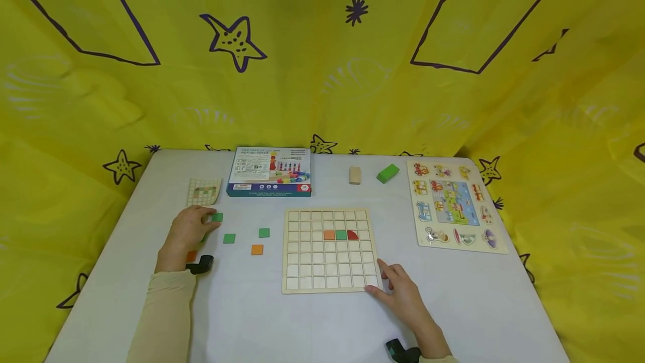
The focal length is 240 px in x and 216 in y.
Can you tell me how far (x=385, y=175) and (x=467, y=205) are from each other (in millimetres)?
236

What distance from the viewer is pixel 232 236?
1.906ft

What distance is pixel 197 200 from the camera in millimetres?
627

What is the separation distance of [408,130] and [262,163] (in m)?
0.41

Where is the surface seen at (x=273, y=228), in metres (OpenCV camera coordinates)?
(-0.114, 0.131, 0.601)

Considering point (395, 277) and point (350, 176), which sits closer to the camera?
point (395, 277)

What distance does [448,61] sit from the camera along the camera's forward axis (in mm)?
461

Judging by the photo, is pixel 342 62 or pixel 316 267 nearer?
pixel 342 62

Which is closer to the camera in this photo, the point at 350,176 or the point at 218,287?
the point at 218,287

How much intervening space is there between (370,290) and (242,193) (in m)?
0.40

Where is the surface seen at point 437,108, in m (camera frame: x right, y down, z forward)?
(0.280, -0.192, 0.561)

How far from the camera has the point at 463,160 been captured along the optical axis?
744 mm

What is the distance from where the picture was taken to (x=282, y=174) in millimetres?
658

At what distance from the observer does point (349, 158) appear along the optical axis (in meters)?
0.74

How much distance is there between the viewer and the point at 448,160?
2.437ft

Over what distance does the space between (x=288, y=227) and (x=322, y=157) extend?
267mm

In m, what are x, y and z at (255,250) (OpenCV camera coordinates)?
(-0.147, 0.180, 0.561)

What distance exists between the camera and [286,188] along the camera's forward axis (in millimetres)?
636

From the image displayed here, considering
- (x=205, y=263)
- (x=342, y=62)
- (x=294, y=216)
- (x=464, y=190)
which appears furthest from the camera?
(x=464, y=190)

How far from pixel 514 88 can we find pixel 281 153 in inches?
23.74

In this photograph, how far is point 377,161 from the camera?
73.9 cm

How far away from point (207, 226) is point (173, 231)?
75mm

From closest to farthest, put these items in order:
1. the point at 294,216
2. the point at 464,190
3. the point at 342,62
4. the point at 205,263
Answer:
the point at 342,62
the point at 205,263
the point at 294,216
the point at 464,190
